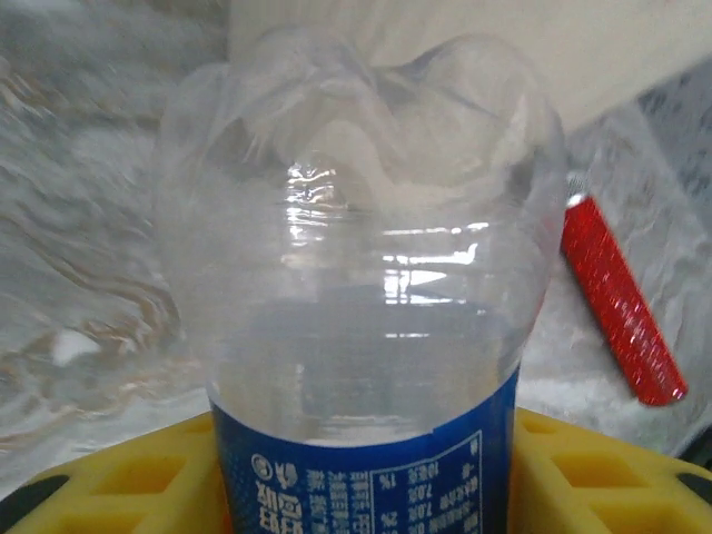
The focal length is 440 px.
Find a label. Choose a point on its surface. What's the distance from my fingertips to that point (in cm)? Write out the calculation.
Where the fingertips would meet: at (367, 431), depth ~ 9.3 cm
Label: at (441, 481), depth ~ 5.8 cm
Ahead = object depth - fingertip depth = 5.8 - 9.3 = -3.5 cm
Right of the fingertips ~ 0.9 cm
Down from the fingertips ~ -0.6 cm
Distance = sqrt(ahead**2 + right**2 + down**2) = sqrt((-3.5)**2 + 0.9**2 + (-0.6)**2) = 3.7 cm
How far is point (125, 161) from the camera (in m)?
0.27
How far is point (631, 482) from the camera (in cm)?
6.3
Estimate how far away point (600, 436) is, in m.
0.07
